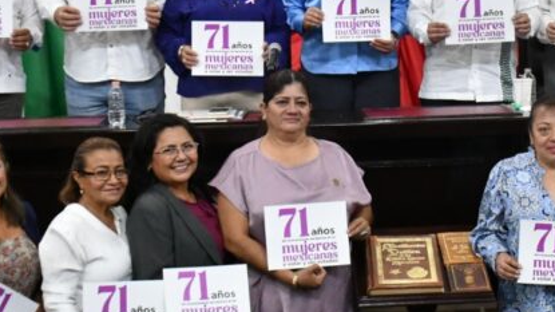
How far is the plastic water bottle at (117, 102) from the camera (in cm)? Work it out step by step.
Opposite edges: (116, 81), (116, 129)
Real span ≈ 18.4 cm
Span in pixels = 129 - 81 = 48 px
Focal length ≈ 1260 px
Depth = focal length × real span / span in pixels = 1260 × 18.4 / 48 = 483.0 cm
